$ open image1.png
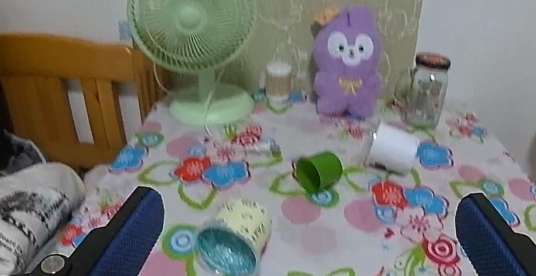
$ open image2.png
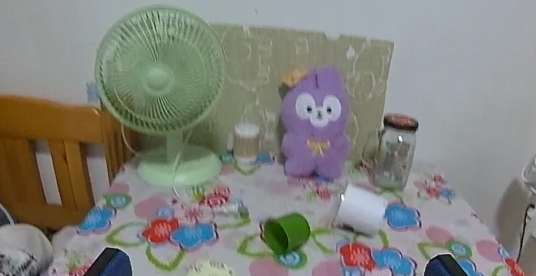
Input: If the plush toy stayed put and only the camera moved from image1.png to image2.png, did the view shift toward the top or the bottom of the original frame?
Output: the top
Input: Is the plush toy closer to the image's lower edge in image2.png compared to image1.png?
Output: yes
